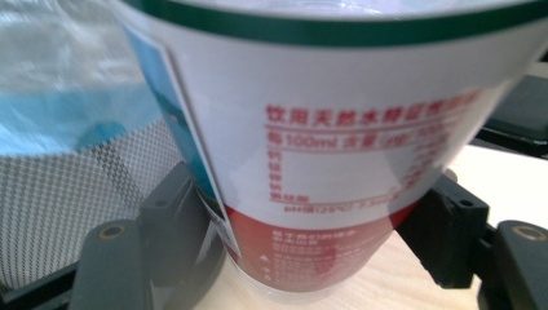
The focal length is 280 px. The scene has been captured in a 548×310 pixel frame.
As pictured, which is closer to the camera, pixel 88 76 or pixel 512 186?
pixel 88 76

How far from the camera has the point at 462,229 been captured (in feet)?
0.232

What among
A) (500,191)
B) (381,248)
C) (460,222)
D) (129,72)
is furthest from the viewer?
(500,191)

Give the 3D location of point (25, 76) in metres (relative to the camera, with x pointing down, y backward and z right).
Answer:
(-0.029, -0.105, -0.094)

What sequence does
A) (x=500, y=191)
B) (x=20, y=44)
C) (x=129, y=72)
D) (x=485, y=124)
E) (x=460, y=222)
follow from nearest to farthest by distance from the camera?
(x=460, y=222)
(x=20, y=44)
(x=129, y=72)
(x=500, y=191)
(x=485, y=124)

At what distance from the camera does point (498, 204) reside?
1.029 ft

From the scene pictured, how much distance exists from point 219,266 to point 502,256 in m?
0.283

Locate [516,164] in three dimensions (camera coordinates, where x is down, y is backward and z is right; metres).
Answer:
(0.013, -0.358, 0.312)

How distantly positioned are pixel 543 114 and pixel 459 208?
3.456ft

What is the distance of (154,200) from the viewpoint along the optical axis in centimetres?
7.2

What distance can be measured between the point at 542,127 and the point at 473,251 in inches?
38.71

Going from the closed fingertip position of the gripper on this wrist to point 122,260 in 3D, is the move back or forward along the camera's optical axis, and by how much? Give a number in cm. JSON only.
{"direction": "back", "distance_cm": 5.7}

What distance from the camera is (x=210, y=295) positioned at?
283mm

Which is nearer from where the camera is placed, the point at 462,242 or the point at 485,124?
the point at 462,242

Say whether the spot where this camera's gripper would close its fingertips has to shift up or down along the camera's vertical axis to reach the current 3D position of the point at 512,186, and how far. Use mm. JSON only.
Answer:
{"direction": "down", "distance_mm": 32}

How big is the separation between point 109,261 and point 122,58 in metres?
0.105

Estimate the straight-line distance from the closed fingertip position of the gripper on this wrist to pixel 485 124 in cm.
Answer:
95.7

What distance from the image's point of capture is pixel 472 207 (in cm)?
6.9

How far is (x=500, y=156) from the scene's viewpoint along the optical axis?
37.3 cm

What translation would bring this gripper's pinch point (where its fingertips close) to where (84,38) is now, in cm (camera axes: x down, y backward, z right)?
(-5.5, -0.4, -8.8)

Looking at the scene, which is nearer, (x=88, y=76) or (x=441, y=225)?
(x=441, y=225)

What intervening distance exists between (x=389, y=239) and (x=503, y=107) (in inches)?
33.73

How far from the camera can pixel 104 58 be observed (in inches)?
4.83

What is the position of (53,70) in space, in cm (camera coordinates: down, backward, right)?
(-3.3, -11.0, -8.7)

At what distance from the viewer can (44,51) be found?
0.355 ft

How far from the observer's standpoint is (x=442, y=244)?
0.075m
